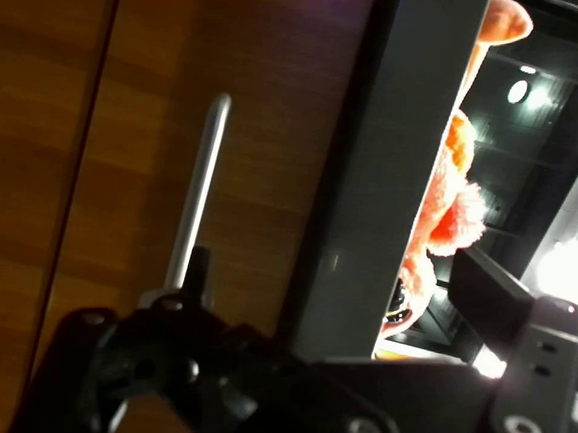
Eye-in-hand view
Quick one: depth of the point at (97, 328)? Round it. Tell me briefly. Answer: The estimated depth of the point at (97, 328) from the camera is 10 centimetres.
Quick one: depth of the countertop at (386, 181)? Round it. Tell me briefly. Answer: The estimated depth of the countertop at (386, 181) from the camera is 21 centimetres.
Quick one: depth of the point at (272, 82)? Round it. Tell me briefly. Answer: The estimated depth of the point at (272, 82) from the camera is 21 centimetres.
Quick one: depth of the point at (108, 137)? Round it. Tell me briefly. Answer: The estimated depth of the point at (108, 137) from the camera is 20 centimetres.
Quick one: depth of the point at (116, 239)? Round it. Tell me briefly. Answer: The estimated depth of the point at (116, 239) from the camera is 21 centimetres.
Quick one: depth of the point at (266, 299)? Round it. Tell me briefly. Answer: The estimated depth of the point at (266, 299) from the camera is 23 centimetres.
